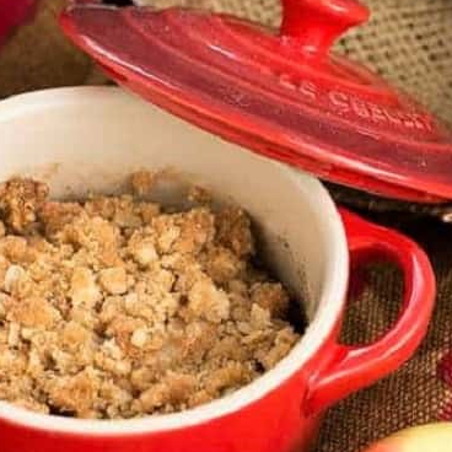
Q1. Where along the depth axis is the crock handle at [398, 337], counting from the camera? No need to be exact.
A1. ~18 inches

